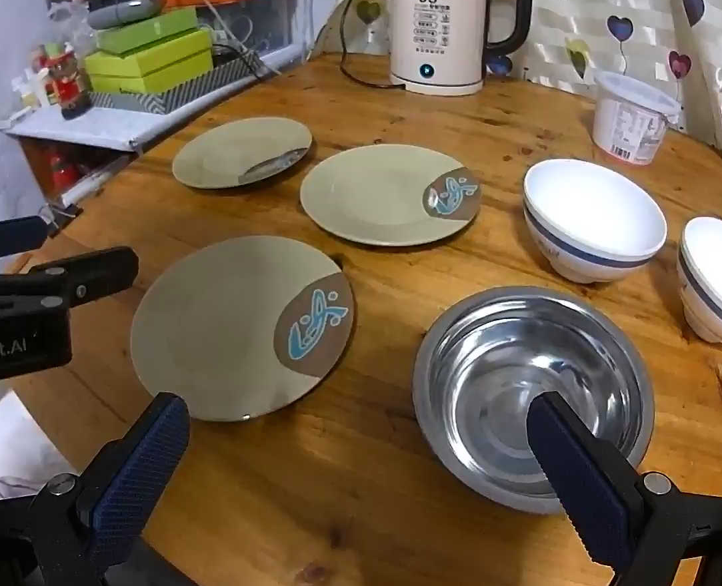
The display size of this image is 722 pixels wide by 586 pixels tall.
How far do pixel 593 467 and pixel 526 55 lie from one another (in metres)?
0.694

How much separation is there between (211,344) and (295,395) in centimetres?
7.3

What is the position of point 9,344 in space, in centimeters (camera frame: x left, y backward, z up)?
(9.7, -8.1, -1.5)

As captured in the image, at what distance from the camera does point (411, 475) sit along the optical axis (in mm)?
194

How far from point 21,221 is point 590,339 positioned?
324 millimetres

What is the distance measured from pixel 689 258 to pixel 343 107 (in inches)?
17.25

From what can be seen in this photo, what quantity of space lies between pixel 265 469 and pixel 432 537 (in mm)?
92

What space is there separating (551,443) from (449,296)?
184mm

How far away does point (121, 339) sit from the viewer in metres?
0.256

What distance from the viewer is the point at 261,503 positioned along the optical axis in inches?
7.25

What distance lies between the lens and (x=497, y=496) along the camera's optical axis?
0.146 meters

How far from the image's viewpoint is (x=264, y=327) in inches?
10.11

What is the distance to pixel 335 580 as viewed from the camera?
15.7cm

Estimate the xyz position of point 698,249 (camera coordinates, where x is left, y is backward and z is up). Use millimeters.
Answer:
(-255, -230, 30)

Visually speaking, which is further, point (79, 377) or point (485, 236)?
point (485, 236)

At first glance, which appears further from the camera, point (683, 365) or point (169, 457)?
point (683, 365)

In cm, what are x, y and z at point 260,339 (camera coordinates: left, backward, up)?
(6.3, -25.0, -2.9)

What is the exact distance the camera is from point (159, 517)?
0.175 m

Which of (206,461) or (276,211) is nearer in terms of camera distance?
(206,461)

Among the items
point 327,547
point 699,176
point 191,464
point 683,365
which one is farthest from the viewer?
point 699,176

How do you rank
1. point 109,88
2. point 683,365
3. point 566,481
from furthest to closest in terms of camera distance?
point 109,88 → point 683,365 → point 566,481

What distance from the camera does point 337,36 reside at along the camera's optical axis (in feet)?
2.212

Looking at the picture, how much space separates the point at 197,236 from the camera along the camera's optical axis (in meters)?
0.329
